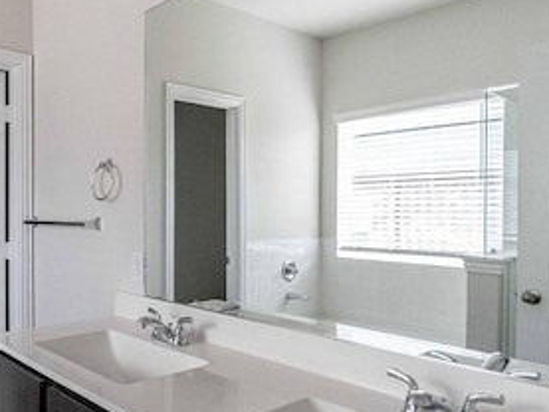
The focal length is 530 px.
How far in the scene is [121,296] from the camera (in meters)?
2.18

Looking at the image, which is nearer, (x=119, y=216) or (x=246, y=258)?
(x=246, y=258)

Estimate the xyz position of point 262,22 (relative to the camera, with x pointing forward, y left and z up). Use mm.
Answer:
(1770, 58, 600)

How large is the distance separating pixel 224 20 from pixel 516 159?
103 centimetres

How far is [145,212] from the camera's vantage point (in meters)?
2.11

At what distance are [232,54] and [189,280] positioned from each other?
84 cm

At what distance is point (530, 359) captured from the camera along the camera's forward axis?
1303 millimetres

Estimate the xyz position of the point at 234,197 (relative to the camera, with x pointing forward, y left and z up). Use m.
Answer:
(1.86, 0.15, 0.03)

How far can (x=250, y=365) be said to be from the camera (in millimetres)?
1604

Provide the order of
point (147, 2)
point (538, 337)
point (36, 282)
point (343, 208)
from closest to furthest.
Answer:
1. point (538, 337)
2. point (343, 208)
3. point (147, 2)
4. point (36, 282)

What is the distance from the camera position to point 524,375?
128 centimetres

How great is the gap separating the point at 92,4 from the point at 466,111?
1.76 m

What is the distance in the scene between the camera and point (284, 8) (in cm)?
171

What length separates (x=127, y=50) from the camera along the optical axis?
2171 mm

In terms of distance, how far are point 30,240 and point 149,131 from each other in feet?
3.66

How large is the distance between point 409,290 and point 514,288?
0.24 m

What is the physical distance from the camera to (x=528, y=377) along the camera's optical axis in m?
1.27

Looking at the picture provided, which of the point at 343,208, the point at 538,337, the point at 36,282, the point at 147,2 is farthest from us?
the point at 36,282

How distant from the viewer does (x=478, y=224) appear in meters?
1.36

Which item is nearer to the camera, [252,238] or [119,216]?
[252,238]

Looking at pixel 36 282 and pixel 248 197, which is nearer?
pixel 248 197

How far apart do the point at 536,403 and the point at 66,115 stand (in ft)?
7.15

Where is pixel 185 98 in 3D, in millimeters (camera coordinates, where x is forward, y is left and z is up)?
(1998, 355, 414)
